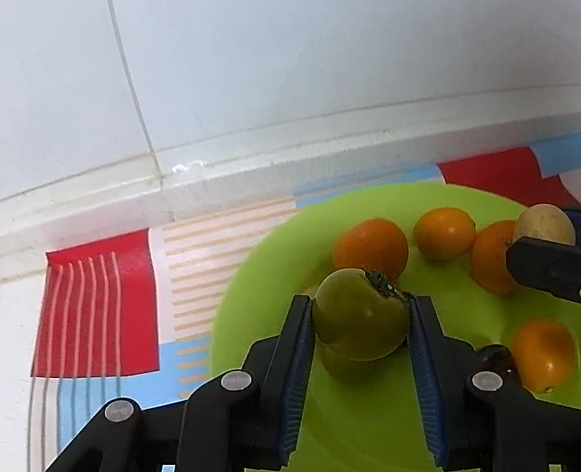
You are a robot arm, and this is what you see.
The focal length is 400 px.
### Estimate the distance between the camera and the dark dried calyx @ <381, 283>.
(1) 191 mm
(2) 111 mm
2

### Is it the surface at <261, 84> or the surface at <496, 403> that's farther from the camera?
(1) the surface at <496, 403>
(2) the surface at <261, 84>
2

### Find the depth of the surface at <67, 384>.
(1) 742 mm
(2) 189 mm
(3) 374 mm
(4) 1470 mm
2

### dist the dark dried calyx @ <381, 283> to the surface at <513, 141>?
(1) 228 mm
(2) 152 mm
1

### Which is closer to where the photo was taken from, the surface at <395, 252> or the surface at <513, 141>?
(1) the surface at <395, 252>
(2) the surface at <513, 141>
1

### Between the surface at <274, 8> and the surface at <261, 84>, what's the distance?
(1) 211 mm
(2) 100 mm
(3) 47 mm
3

### What depth would a depth sensor at the camera report for the surface at <274, 8>?
(1) 191 mm
(2) 280 mm
(3) 409 mm
(4) 598 mm
1

